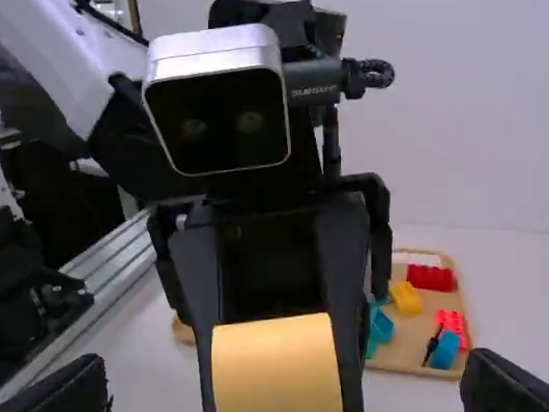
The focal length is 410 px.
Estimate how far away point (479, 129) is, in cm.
69.0
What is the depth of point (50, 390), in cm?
7.4
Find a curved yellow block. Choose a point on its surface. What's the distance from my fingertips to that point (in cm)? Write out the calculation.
Where the fingertips would meet: pixel (287, 374), depth ~ 9.5 cm
Curved yellow block: pixel (276, 380), depth ~ 10.1 cm
Forward = object depth - fingertip depth = 10.1 - 9.5 = 0.6 cm
Right of the fingertips ~ -0.3 cm
Down from the fingertips ~ 0.4 cm
Distance = sqrt(forward**2 + right**2 + down**2) = sqrt(0.6**2 + (-0.3)**2 + 0.4**2) = 0.8 cm
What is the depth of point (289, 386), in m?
0.101
